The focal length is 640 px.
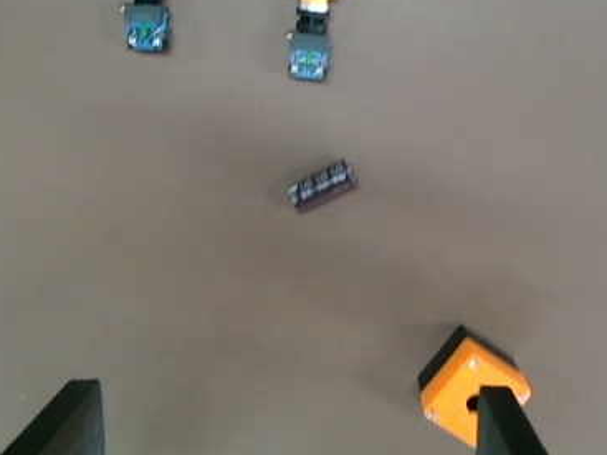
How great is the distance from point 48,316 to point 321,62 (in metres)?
0.386

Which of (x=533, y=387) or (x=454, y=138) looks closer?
(x=454, y=138)

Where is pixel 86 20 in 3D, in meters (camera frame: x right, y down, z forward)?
(-0.200, -0.192, 0.586)

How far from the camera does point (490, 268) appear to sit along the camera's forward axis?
632 millimetres

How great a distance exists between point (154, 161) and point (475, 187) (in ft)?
1.018

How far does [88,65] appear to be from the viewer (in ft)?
1.966

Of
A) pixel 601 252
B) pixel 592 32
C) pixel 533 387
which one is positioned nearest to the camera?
pixel 592 32

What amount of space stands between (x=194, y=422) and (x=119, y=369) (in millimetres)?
97

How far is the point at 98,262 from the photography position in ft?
2.165

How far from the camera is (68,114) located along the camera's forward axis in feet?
2.019

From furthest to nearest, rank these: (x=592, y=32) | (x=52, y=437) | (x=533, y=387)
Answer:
(x=533, y=387)
(x=592, y=32)
(x=52, y=437)

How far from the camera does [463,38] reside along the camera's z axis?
0.566 m

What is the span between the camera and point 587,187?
60.0 cm

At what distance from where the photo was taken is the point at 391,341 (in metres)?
0.663

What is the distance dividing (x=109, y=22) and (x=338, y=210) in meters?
0.277

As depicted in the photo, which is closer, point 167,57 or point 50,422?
point 50,422

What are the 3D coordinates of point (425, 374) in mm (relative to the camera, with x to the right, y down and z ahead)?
(125, 148, 658)

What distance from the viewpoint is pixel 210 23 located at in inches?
22.79

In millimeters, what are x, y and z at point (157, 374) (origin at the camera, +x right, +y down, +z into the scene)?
(-151, 152, 693)

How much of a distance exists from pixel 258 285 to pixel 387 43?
0.269m

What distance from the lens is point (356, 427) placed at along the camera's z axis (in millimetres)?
697

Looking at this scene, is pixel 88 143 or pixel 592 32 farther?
pixel 88 143

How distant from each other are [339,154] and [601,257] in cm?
27.8
